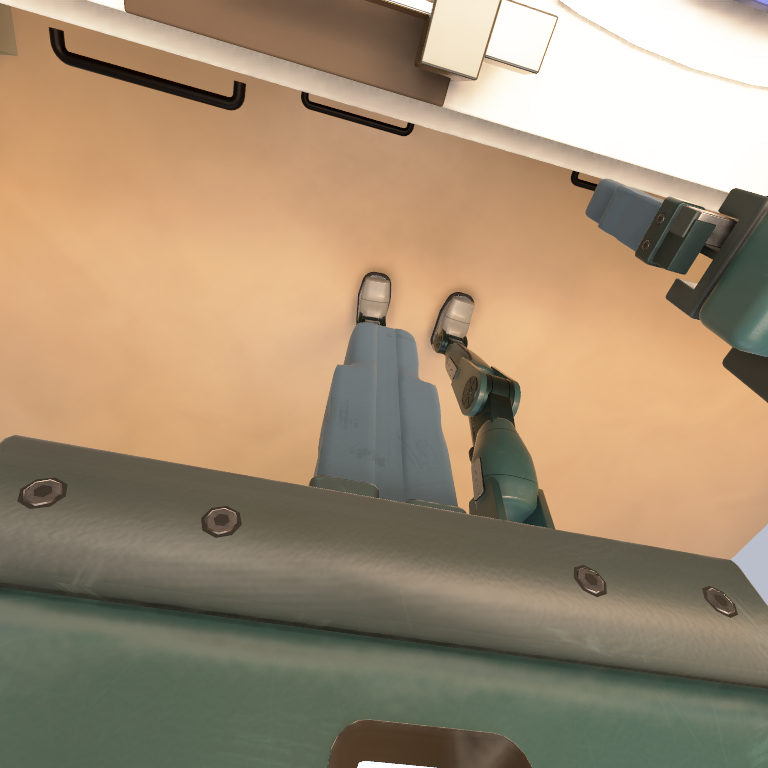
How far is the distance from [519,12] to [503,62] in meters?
0.027

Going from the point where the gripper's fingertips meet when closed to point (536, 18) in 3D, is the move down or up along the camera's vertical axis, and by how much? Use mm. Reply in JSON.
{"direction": "up", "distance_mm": 221}

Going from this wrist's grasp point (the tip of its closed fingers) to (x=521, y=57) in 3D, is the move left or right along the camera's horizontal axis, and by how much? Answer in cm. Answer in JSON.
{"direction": "right", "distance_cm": 9.2}

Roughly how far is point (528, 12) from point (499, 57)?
2.8 cm

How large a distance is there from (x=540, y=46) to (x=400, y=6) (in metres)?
0.094

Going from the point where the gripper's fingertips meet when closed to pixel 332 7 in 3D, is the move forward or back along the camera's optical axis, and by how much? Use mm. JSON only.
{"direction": "forward", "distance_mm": 177}

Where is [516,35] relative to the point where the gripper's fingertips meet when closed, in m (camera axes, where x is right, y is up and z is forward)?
(0.087, 0.214, 0.145)

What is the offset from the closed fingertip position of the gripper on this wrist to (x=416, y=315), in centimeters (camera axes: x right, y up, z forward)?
(10.3, 20.3, 128.7)

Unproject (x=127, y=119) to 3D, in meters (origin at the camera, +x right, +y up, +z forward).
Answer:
(-0.636, 0.656, 1.146)

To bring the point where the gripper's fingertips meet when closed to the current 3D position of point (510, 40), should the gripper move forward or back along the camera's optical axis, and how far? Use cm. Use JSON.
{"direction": "forward", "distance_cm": 14.7}

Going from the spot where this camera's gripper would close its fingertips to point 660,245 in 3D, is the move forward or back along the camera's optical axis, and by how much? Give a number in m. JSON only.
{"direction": "forward", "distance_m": 0.035}

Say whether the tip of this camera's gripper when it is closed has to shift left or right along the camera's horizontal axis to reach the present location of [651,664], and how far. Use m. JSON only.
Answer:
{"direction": "right", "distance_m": 0.034}

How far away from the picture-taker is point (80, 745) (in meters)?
0.037

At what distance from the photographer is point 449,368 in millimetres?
1172

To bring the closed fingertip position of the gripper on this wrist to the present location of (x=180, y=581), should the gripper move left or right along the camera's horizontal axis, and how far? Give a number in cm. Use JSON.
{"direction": "left", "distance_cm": 2.0}

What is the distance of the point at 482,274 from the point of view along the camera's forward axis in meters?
1.369

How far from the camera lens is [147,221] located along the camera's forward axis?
1.279m

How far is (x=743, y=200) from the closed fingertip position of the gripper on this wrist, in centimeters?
14.5

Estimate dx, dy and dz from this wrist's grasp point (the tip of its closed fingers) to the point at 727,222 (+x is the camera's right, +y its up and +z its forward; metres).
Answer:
(0.130, 0.050, 0.020)

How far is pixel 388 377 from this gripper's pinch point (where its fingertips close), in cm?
3.2
